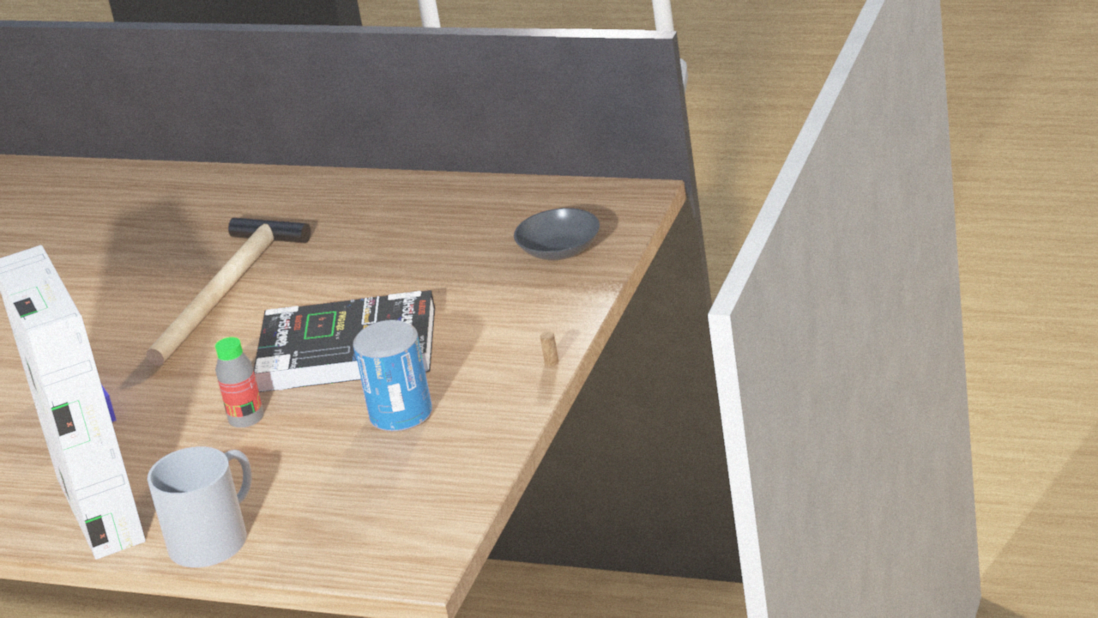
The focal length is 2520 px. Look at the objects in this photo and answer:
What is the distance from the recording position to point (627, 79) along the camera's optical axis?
10.635 feet

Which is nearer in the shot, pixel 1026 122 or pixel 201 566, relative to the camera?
pixel 201 566

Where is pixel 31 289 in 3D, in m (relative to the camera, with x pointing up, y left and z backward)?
(0.021, 0.553, -2.686)

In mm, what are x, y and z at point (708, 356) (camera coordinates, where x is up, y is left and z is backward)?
(-65, -219, -3440)

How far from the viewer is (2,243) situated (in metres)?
3.424

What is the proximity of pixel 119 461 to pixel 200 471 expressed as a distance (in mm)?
92

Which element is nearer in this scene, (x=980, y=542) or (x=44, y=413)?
(x=44, y=413)

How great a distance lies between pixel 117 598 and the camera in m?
3.830

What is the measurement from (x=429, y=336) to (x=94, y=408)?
499mm

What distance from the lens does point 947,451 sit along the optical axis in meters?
3.254

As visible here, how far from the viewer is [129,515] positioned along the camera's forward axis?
108.44 inches

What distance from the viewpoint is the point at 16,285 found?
2.699 m

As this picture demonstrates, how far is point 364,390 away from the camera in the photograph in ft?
9.446

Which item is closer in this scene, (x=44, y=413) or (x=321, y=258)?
(x=44, y=413)

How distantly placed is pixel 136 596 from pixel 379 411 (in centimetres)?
109.3

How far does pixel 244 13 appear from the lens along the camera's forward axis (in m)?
4.933

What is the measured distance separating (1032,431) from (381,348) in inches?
54.53

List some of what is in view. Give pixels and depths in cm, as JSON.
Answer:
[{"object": "cylinder", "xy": [549, 348], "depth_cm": 294.8}, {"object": "can", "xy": [393, 375], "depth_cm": 284.7}]
